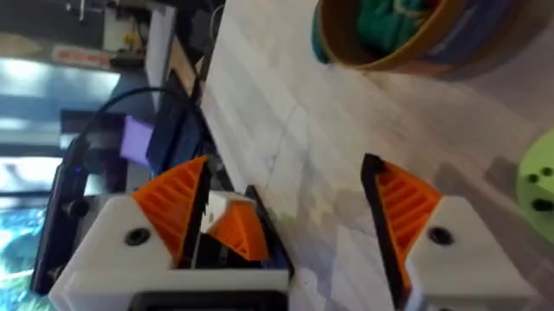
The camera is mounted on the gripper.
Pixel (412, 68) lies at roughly 24.7 centimetres from the camera.
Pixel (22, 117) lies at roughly 286.8 centimetres from the camera.
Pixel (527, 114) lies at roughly 22.8 centimetres from the camera.
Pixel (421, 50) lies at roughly 21.4 centimetres from the camera.
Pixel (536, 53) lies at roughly 22.5 centimetres from the camera.
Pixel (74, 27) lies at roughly 502.4 centimetres from the camera.
